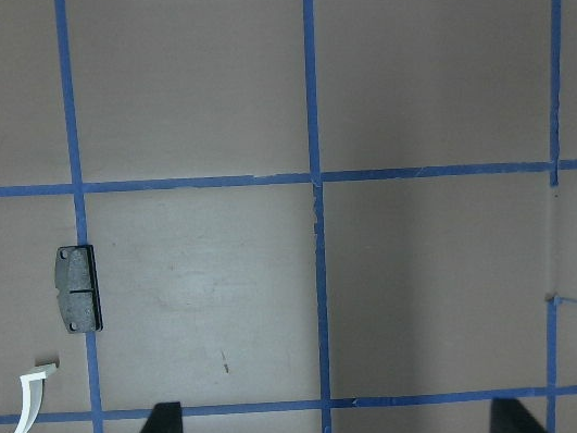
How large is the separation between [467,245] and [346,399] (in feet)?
0.676

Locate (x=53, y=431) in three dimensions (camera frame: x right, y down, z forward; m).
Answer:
(-0.248, 0.227, 0.528)

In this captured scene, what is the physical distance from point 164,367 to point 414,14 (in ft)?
1.432

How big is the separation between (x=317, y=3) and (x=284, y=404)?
0.408m

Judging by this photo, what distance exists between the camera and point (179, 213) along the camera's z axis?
20.14 inches

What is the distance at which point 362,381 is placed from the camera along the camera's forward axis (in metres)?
0.527

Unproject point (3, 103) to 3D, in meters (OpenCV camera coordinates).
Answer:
(-0.280, -0.111, 0.502)

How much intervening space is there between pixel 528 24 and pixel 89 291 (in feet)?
1.678

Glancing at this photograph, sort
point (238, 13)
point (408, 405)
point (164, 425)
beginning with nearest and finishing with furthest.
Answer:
point (164, 425), point (238, 13), point (408, 405)

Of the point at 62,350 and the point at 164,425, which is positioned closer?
the point at 164,425

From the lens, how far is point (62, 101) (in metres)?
0.502

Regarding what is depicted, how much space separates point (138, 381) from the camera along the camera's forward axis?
20.65 inches

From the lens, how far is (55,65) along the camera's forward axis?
49.9cm

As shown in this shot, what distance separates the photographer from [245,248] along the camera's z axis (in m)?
0.515

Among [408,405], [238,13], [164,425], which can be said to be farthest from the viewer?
[408,405]

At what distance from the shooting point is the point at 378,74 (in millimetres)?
503

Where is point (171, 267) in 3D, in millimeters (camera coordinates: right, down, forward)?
(-120, 52, 515)

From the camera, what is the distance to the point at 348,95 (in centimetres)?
50.4

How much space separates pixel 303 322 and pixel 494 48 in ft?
1.101

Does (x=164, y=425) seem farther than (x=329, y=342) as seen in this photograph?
No

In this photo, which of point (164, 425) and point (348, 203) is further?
point (348, 203)

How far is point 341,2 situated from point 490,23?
0.149m

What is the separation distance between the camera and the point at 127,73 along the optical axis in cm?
50.0
